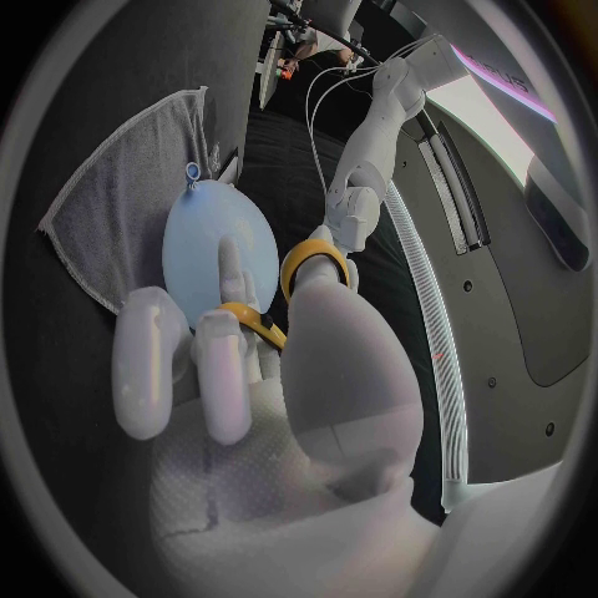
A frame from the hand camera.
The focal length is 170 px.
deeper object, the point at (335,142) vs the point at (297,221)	the point at (335,142)
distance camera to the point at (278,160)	4.5 feet
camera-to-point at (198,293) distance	0.6 feet
